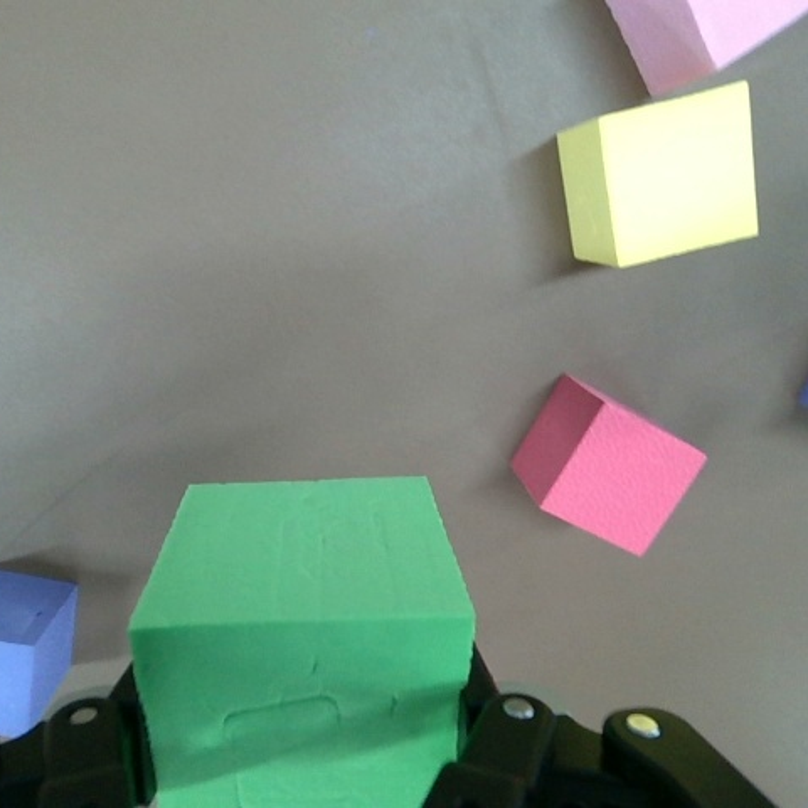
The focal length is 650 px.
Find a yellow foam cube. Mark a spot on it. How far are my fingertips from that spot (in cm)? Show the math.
Where the fingertips would meet: at (312, 643), depth ≈ 16.4 cm
Yellow foam cube: at (660, 175), depth ≈ 27.1 cm
Forward = object depth − fingertip depth = 27.1 − 16.4 = 10.7 cm
Right of the fingertips ≈ 13.8 cm
Down from the fingertips ≈ -15.6 cm
Total distance = √(forward² + right² + down²) = √(10.7² + 13.8² + (-15.6)²) = 23.4 cm
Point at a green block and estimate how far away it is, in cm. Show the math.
Location: (305, 618)
Opposite edges: (132, 643), (472, 643)
Apparent size = 472 − 132 = 340 px
Real size ≈ 5.8 cm
Depth = focal length × real size ÷ apparent size = 650 × 5.8 ÷ 340 = 11.1 cm
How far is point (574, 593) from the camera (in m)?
0.392
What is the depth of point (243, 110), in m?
0.311
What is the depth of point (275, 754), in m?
0.116
